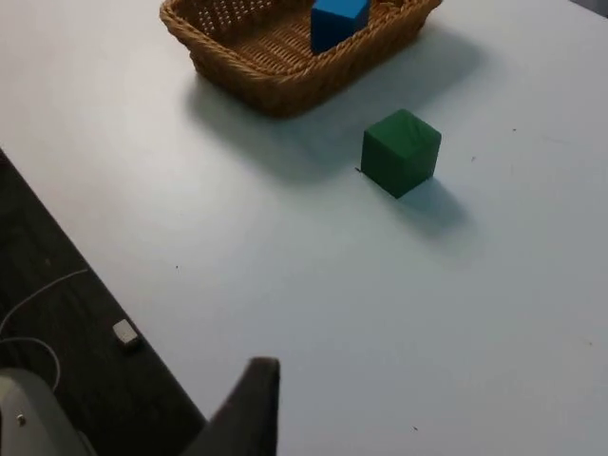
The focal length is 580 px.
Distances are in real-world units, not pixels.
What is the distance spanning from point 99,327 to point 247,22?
926mm

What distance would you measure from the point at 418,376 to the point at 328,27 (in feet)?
1.27

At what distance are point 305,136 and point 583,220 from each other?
0.27 m

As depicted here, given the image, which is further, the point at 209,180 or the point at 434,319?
the point at 209,180

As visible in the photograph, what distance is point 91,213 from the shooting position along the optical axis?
0.52m

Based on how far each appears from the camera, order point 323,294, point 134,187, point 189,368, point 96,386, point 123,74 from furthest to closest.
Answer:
point 96,386 → point 123,74 → point 134,187 → point 323,294 → point 189,368

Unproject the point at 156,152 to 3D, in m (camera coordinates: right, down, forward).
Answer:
(-0.143, -0.090, 0.565)

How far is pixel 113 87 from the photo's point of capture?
626 millimetres

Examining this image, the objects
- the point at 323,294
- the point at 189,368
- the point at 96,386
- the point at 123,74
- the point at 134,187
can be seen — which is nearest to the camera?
the point at 189,368

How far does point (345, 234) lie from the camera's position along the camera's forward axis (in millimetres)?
505

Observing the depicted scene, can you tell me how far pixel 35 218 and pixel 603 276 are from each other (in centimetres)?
147.4

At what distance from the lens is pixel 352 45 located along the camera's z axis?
1.860ft

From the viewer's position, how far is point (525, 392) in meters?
0.42

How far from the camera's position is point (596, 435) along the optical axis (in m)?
0.40

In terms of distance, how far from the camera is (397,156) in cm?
49.7

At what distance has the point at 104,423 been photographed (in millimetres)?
1225

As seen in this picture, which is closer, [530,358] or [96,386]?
[530,358]

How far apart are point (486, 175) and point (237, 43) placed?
321 millimetres

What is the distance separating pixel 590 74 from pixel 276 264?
0.44 meters

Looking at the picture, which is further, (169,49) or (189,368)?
(169,49)

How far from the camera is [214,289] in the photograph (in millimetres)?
467

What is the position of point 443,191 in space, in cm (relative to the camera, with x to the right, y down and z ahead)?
(13.1, -5.0, 54.1)

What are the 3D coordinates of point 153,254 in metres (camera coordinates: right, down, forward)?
(-0.126, 0.008, 0.488)
